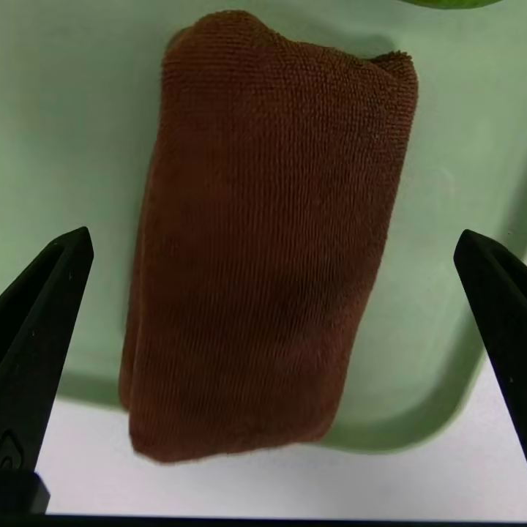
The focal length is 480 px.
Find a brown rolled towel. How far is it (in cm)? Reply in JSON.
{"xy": [263, 241], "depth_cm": 12.7}
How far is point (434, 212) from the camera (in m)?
0.174
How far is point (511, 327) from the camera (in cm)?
10.0
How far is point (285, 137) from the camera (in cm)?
11.7
